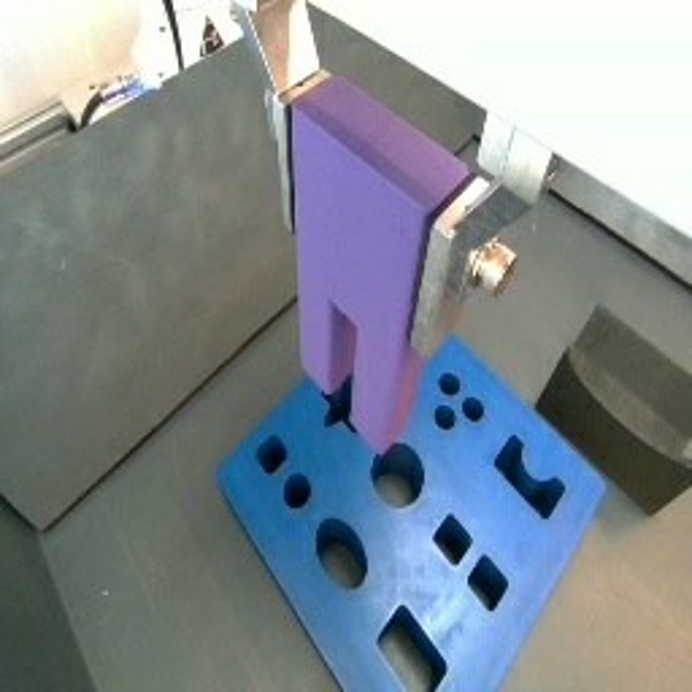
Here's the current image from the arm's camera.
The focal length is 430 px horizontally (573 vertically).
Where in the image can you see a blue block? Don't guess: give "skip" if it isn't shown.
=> 409,531
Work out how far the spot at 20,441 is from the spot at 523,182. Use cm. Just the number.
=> 41.4
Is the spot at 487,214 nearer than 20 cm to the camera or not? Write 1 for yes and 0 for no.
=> 1
